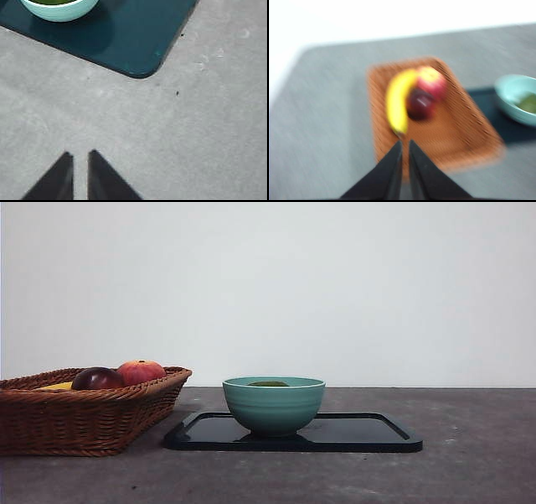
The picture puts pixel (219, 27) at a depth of 51 cm.
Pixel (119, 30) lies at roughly 51 cm from the camera.
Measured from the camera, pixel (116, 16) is 52 cm away.
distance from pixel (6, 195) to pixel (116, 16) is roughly 26 cm
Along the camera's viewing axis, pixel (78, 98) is 46 cm out.
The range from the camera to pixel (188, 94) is 46 cm.
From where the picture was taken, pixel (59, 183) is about 10 cm away.
